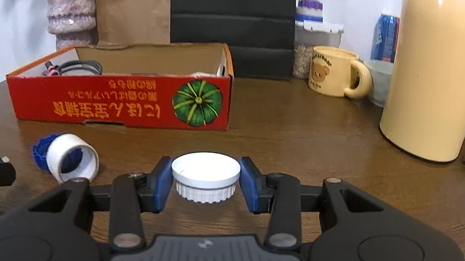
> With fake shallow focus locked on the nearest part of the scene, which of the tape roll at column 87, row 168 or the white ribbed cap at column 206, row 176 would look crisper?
The white ribbed cap.
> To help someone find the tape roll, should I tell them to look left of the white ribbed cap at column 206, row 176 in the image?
Yes.
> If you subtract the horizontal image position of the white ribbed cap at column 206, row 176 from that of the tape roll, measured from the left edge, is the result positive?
No.
